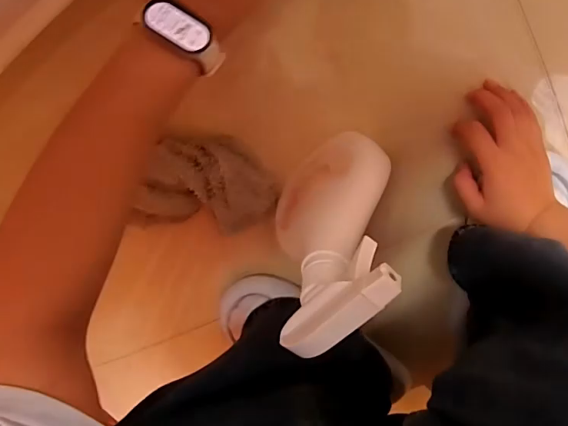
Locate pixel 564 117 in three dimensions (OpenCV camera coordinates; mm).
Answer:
(269, -94, 391)

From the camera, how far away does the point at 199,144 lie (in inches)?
17.12

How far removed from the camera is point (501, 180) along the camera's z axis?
0.362m

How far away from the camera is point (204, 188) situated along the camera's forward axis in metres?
0.429

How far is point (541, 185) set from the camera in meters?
0.365

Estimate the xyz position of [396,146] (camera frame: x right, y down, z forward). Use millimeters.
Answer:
(108, -65, 442)

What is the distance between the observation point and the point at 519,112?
14.40 inches

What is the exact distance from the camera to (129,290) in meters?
0.867

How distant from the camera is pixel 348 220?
1.127ft

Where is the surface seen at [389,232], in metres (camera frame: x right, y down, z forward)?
(0.109, 0.020, 0.479)

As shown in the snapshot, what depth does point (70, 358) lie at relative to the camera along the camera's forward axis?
0.727ft

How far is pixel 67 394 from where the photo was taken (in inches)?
8.25
